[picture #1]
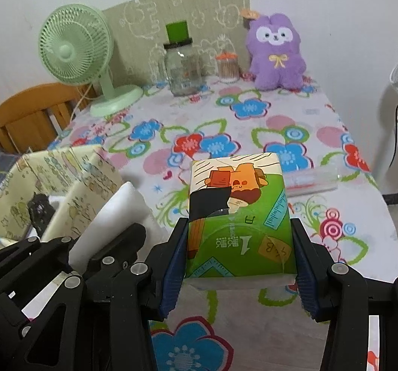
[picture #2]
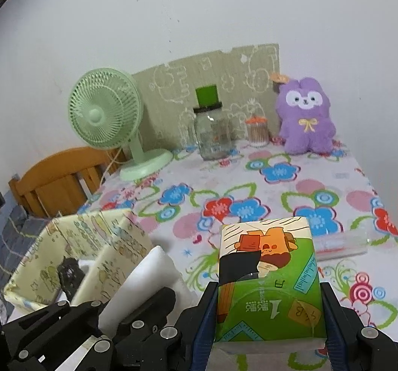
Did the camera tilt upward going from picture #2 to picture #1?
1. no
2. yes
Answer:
1. no
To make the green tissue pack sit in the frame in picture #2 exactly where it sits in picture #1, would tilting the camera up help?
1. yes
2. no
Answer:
2. no
